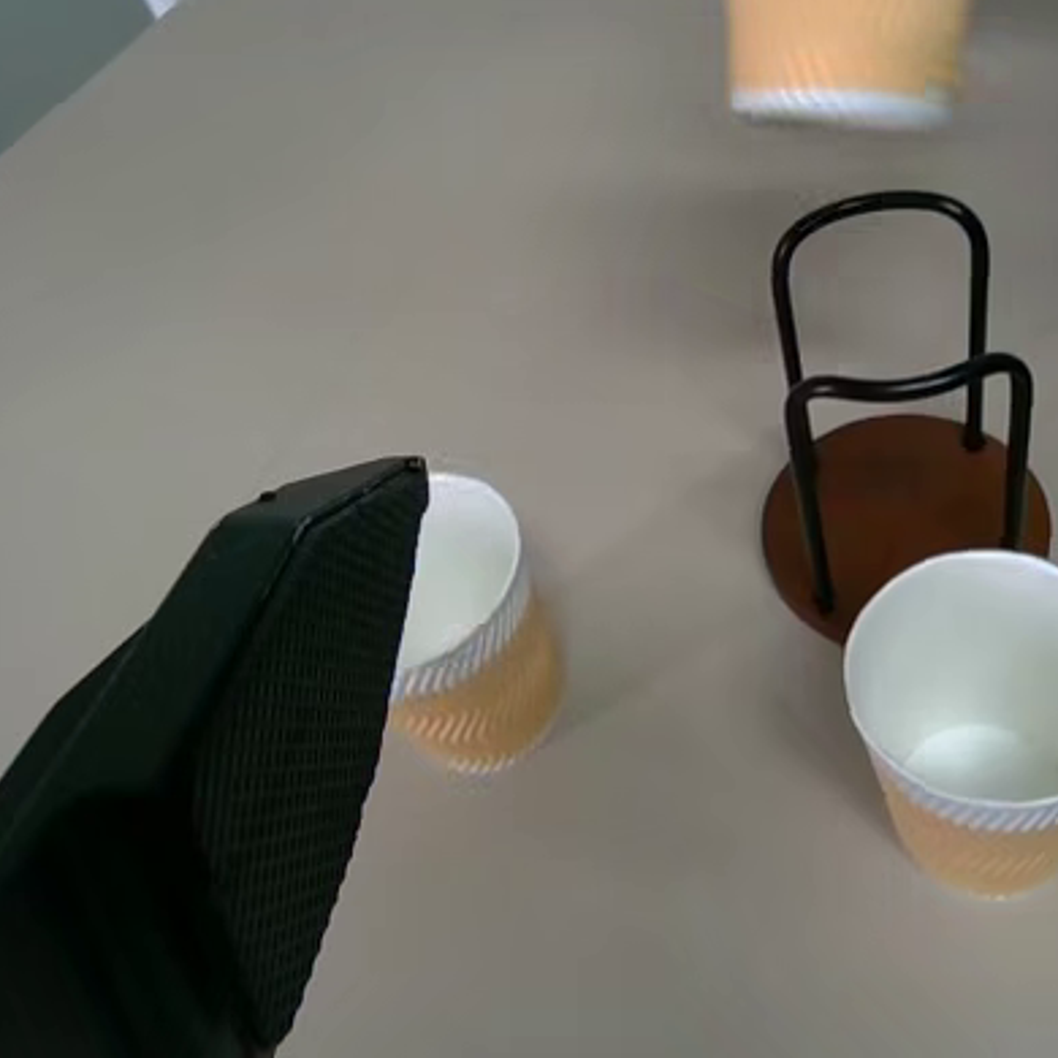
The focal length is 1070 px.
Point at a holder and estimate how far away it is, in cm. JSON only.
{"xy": [910, 489], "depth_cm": 39.9}
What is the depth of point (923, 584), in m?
0.289
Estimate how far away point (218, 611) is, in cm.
6.8
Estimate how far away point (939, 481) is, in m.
0.398
